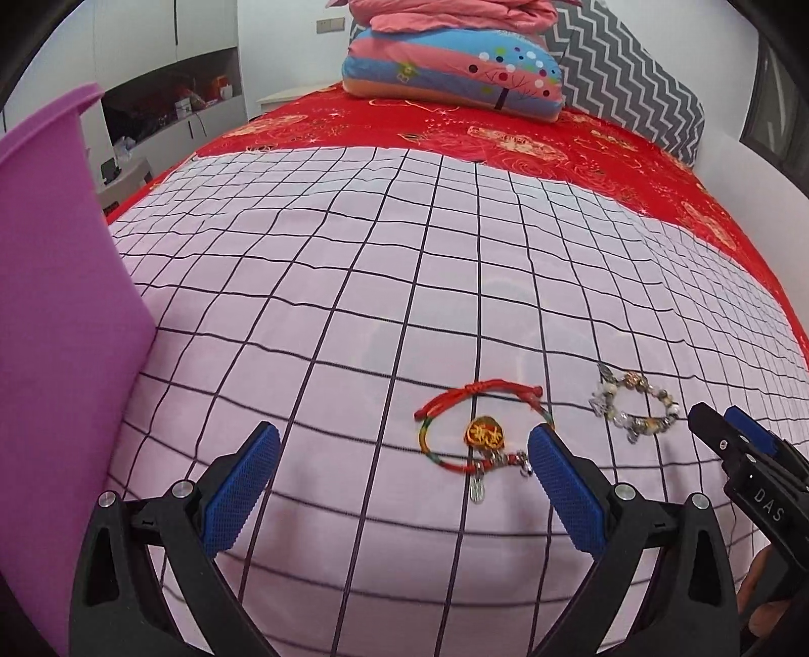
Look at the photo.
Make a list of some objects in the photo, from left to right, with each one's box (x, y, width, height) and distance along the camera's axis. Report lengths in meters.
red floral bedspread: [197, 85, 612, 281], 0.564 m
white cabinet: [257, 80, 80, 34], 1.105 m
beaded charm bracelet: [414, 379, 139, 125], 0.148 m
beaded charm bracelet: [589, 364, 91, 80], 0.169 m

